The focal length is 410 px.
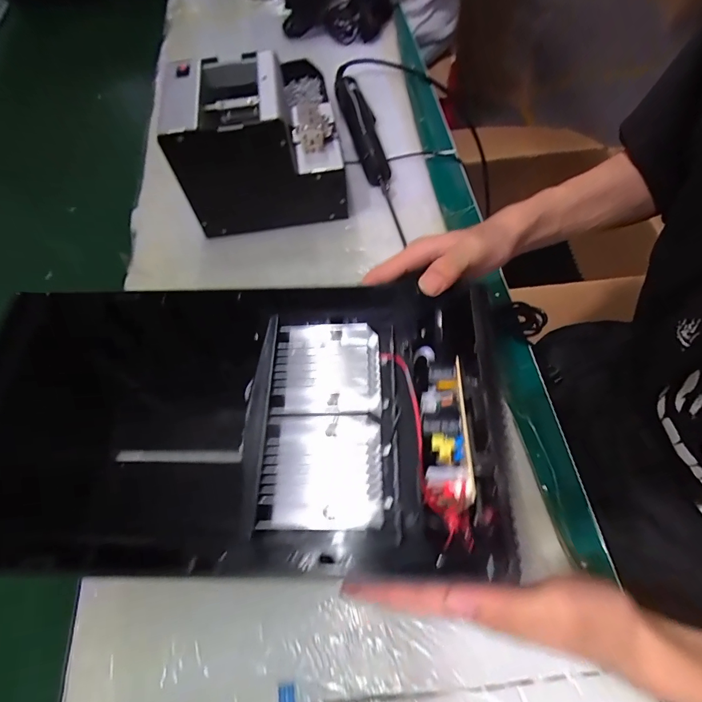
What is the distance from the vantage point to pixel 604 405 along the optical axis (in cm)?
39.4

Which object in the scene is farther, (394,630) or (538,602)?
(394,630)

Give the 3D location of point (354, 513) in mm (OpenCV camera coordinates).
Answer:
(2, 98, 248)

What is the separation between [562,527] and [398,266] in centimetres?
26.2

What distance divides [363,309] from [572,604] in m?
0.226

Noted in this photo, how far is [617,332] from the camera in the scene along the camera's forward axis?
17.93 inches

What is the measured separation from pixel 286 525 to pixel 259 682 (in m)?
0.154

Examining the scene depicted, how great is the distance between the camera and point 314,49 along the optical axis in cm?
69.5

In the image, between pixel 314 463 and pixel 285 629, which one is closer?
pixel 314 463

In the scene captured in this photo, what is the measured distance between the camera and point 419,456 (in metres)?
0.282

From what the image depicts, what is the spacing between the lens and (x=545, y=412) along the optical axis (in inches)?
15.84

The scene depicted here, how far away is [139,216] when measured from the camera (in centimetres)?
52.4

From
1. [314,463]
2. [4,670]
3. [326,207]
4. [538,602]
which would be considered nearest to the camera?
[538,602]

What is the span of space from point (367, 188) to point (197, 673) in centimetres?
52.1

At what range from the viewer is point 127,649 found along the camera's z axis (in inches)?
12.40

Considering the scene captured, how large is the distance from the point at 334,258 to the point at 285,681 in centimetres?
40.5

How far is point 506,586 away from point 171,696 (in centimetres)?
26.6

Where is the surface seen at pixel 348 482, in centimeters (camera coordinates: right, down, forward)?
(-0.1, 8.2, 25.5)

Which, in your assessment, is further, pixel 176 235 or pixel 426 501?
pixel 176 235

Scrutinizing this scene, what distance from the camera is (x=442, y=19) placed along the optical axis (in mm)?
1083

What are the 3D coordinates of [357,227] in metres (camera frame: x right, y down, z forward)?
(0.008, -0.155, 0.512)

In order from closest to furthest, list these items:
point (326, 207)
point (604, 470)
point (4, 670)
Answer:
point (604, 470), point (326, 207), point (4, 670)

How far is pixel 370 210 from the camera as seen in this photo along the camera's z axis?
0.516m
